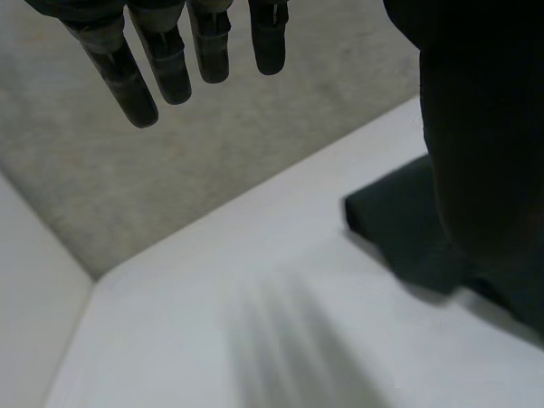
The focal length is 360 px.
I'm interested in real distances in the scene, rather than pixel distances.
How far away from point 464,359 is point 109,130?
0.638 meters

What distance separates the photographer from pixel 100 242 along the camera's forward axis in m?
0.708

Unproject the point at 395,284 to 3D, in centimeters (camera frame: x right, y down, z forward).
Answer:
(11.2, 7.3, 32.0)

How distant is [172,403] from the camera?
32.4 cm

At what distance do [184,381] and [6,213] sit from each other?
448 mm

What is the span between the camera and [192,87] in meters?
0.658

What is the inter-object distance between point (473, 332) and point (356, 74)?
0.594m

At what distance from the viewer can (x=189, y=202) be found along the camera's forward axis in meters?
0.724

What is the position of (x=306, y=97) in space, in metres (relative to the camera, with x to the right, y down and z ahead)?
(0.069, -0.215, 0.712)

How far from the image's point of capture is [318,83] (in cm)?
70.9

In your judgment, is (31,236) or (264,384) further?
(31,236)

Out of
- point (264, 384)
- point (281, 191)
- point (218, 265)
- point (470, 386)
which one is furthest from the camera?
point (281, 191)

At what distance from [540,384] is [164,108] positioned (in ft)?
2.094

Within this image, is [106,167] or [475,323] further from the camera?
[106,167]

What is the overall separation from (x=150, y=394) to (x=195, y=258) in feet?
0.816

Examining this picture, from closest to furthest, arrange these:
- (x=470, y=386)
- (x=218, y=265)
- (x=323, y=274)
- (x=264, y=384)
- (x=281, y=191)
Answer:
(x=470, y=386), (x=264, y=384), (x=323, y=274), (x=218, y=265), (x=281, y=191)

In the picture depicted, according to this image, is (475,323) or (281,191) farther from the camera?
(281,191)

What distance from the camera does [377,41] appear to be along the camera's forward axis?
0.711m

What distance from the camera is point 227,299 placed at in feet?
1.408

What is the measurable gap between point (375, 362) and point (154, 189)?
0.555 m

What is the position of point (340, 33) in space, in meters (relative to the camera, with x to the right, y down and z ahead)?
(0.135, -0.334, 0.689)

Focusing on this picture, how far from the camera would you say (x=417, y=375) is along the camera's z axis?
24.0 cm

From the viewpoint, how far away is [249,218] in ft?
2.008
